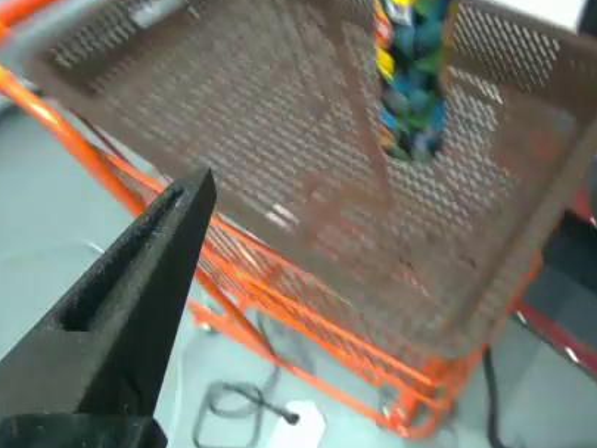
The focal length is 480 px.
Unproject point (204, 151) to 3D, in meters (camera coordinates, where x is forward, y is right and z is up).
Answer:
(0.589, -0.109, 0.087)

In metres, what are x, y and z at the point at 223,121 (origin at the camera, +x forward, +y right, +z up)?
(0.601, -0.089, 0.124)

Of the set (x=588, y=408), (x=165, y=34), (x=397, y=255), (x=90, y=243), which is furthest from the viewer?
(x=90, y=243)

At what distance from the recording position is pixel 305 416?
3.471 feet

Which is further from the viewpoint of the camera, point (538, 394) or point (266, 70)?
point (538, 394)

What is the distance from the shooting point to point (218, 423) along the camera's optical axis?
1089 mm

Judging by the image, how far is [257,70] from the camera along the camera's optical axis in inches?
24.59

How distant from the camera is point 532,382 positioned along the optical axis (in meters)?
1.017

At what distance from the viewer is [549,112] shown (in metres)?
0.513

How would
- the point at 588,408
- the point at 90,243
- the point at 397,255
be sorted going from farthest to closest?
the point at 90,243, the point at 588,408, the point at 397,255

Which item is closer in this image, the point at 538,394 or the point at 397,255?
the point at 397,255

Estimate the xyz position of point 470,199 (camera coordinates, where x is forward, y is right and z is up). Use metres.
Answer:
(0.494, 0.182, 0.026)

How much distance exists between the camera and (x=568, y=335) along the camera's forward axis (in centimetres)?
99.3

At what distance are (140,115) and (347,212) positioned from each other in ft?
0.960

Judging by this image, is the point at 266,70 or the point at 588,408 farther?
the point at 588,408

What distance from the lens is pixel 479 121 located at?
0.533 meters

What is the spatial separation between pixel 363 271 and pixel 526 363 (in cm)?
75.5

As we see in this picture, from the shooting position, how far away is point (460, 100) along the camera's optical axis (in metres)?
0.550

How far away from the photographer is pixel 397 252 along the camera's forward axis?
19.19 inches

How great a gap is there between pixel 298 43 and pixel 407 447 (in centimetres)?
83.4

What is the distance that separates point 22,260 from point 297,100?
1.180m

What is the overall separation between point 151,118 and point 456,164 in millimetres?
373

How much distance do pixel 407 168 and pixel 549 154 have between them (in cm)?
15.5
